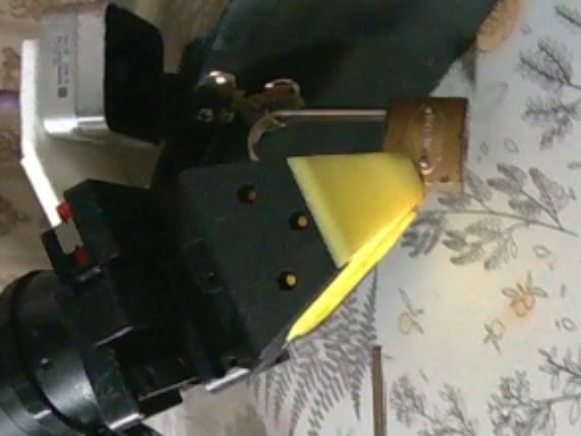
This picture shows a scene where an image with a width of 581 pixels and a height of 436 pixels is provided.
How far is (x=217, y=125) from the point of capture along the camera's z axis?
0.856ft

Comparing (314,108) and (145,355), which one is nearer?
(145,355)

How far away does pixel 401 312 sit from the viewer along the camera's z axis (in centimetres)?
28.9

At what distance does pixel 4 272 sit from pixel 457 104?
2.116 feet

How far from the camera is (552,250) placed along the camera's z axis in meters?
0.219

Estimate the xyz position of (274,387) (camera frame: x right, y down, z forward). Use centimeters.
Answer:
(-0.7, 8.4, 38.8)

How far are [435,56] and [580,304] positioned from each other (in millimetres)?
104

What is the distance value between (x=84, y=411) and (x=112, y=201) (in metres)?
0.069

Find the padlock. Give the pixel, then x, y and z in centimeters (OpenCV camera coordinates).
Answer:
[431,137], at (4.4, -2.5, 23.9)

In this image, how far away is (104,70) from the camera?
240 mm

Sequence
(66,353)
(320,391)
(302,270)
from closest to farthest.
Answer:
(302,270)
(66,353)
(320,391)

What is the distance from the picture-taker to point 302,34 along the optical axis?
0.812 ft

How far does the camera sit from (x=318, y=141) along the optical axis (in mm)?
274

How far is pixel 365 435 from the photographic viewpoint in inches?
11.99

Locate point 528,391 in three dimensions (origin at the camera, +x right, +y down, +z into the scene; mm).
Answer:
(71, 51, 223)

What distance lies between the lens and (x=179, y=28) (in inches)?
11.04

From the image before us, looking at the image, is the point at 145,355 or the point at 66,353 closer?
the point at 145,355

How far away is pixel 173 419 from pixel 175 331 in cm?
32.7

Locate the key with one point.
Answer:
(379, 411)
